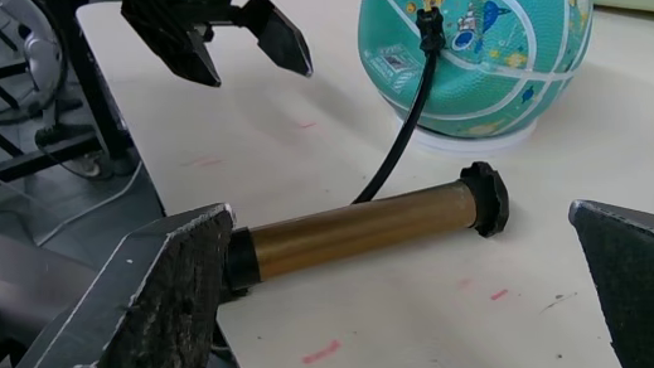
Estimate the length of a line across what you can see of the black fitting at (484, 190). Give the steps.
Physical size ≈ 4.3 cm
Endpoints: (477, 161), (496, 232)
Size in the image = √((496 - 477)² + (232 - 161)²) = 73 px
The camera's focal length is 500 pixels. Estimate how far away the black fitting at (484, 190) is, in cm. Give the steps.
Distance = focal length × physical size / size in the image = 500 × 4.3 / 73 = 29.5 cm
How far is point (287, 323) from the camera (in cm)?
26.4
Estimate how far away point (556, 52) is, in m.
0.31
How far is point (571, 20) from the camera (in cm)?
30.8
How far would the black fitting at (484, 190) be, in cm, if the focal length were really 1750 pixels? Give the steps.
Distance = focal length × physical size / size in the image = 1750 × 4.3 / 73 = 103.1 cm
